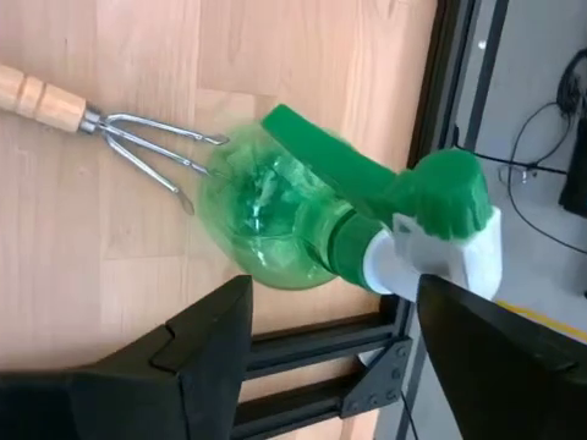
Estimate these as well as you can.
Input: I want to know how far the green spray bottle near (305, 220) is from the camera. [mm]
Output: approximately 177mm
Input: I want to know how far the spot at pixel (489, 137) is from the camera. [mm]
Output: approximately 1603mm
Input: Is the spot at pixel (4, 347) nearer to the camera than the black frame rail near (305, 355), or the other way round?
Output: the spot at pixel (4, 347)
Input: How much distance separates the camera from the spot at pixel (531, 230) in mm?
Output: approximately 1932mm
